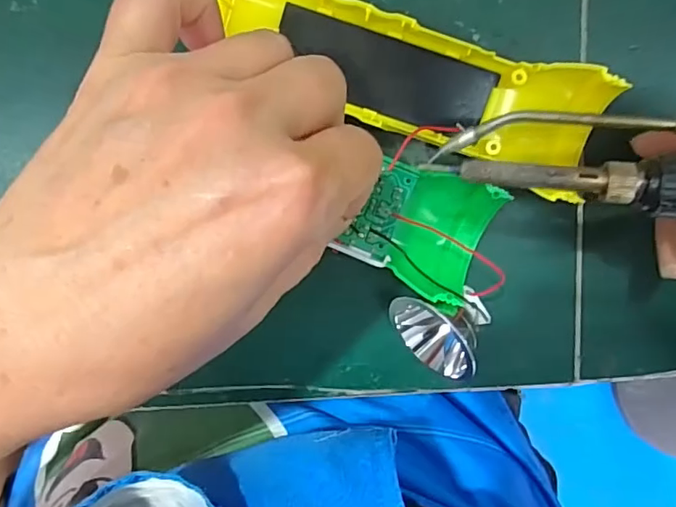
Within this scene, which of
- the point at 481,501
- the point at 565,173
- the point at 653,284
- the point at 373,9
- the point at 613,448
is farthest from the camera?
the point at 613,448

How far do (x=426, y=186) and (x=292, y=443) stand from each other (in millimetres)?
118

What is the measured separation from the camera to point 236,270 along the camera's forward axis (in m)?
0.126

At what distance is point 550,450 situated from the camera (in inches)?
46.60

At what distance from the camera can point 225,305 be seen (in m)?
0.131

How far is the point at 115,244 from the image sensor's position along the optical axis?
0.402 ft

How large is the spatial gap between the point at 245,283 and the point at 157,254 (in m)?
0.021

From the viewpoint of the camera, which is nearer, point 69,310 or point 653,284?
point 69,310

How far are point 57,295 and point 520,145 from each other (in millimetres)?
186

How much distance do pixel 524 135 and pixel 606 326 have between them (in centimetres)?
9.8

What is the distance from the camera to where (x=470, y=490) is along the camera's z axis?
0.990 ft

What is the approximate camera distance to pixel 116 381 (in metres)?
0.127

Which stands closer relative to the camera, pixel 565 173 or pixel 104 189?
pixel 104 189

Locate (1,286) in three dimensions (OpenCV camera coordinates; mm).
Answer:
(-75, 7, 121)

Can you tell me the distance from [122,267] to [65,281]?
0.013 meters

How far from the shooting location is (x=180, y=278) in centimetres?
12.3

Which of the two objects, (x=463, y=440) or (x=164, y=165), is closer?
(x=164, y=165)

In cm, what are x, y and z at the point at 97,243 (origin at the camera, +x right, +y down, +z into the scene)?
(-5.5, -0.2, 12.3)

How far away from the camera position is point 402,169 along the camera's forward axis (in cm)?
20.9

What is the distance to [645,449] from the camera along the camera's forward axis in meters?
1.072

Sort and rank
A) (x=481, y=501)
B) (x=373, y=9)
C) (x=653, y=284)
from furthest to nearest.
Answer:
1. (x=481, y=501)
2. (x=653, y=284)
3. (x=373, y=9)

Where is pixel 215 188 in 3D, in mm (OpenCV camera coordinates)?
(-28, -15, 123)

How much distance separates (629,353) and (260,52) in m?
0.216
